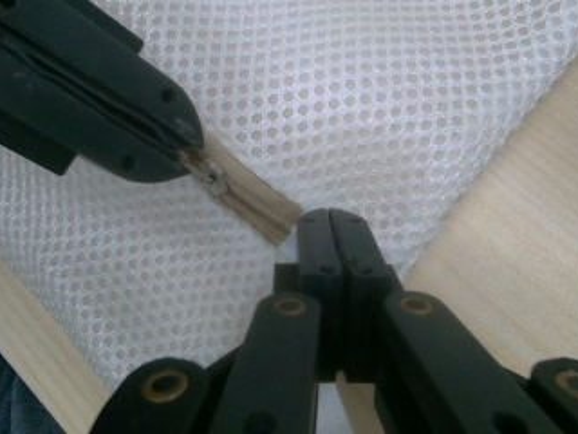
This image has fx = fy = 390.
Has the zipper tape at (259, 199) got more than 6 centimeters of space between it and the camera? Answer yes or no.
Yes.
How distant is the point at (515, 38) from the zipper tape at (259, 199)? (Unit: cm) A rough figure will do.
8 centimeters.
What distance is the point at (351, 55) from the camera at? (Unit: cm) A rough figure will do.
11 centimeters.
